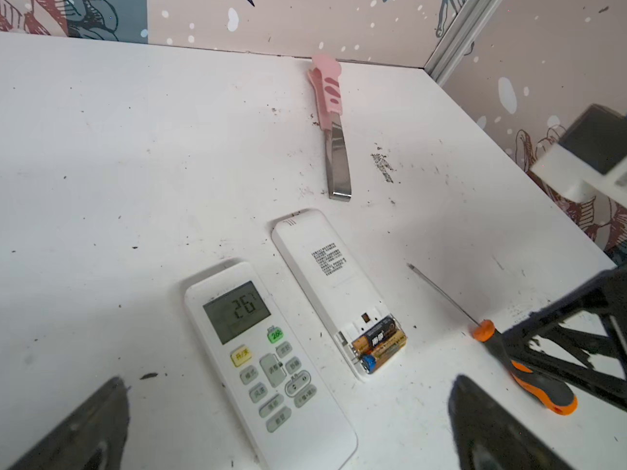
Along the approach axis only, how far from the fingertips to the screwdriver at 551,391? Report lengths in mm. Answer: 101 mm.
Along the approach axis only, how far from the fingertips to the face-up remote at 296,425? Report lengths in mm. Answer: 52 mm.
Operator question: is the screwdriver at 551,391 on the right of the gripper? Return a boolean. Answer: True
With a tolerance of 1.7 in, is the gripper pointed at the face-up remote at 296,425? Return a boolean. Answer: False
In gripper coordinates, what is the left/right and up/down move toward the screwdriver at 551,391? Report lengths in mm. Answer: Right by 208 mm, down by 147 mm.
